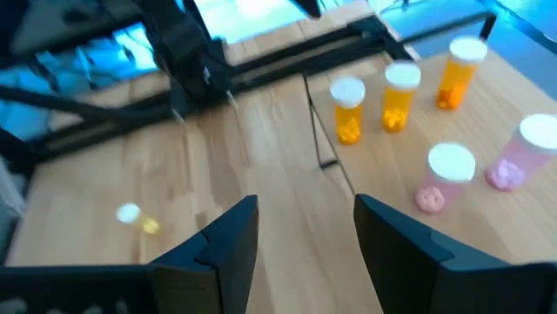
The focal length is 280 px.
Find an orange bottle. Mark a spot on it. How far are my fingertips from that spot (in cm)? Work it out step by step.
Where the fingertips would meet: at (311, 205), depth ~ 10.9 cm
Orange bottle: at (466, 48), depth ~ 22.3 cm
Forward = object depth - fingertip depth = 22.3 - 10.9 = 11.4 cm
Right of the fingertips ~ 13.5 cm
Down from the fingertips ~ -10.5 cm
Total distance = sqrt(forward**2 + right**2 + down**2) = sqrt(11.4**2 + 13.5**2 + (-10.5)**2) = 20.6 cm
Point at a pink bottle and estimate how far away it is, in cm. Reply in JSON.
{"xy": [451, 161], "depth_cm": 17.2}
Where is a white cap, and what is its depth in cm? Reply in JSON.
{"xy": [346, 87], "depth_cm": 22.5}
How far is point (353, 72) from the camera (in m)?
0.526
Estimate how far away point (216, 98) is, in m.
0.535
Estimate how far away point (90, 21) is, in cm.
72.2
